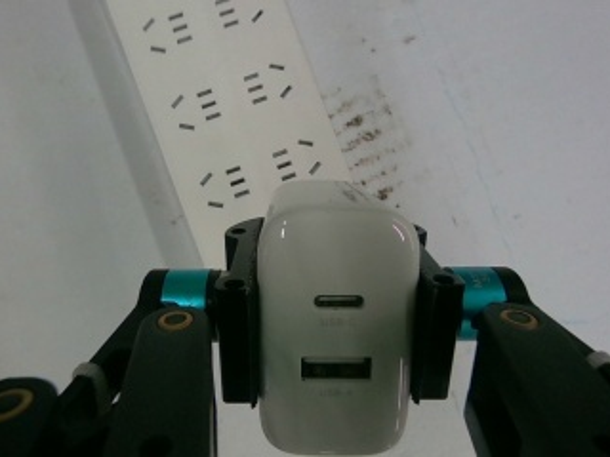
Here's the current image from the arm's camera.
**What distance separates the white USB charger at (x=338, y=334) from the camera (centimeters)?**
8.2

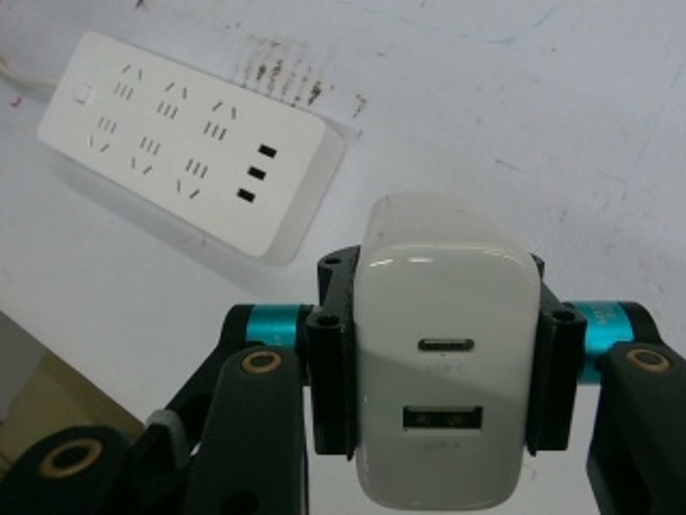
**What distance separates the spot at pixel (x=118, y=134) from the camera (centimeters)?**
31.5

